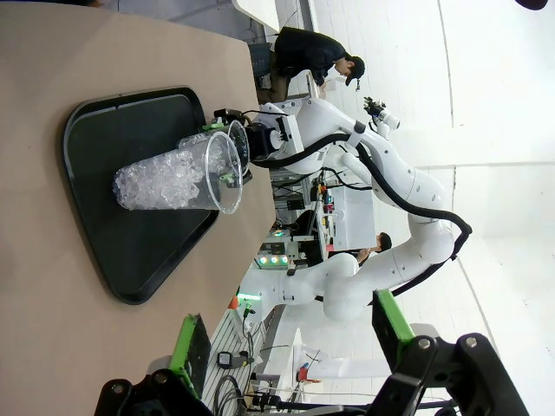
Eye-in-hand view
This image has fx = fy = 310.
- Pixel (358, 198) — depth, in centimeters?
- about 278.2 centimeters
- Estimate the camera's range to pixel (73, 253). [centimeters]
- about 28.9 centimeters
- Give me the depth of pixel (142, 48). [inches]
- about 15.1 inches
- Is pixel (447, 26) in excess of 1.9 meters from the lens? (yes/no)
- yes
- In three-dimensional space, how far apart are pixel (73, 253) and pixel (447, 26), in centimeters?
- about 448.4 centimeters
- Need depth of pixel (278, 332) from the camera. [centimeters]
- about 376.8 centimeters
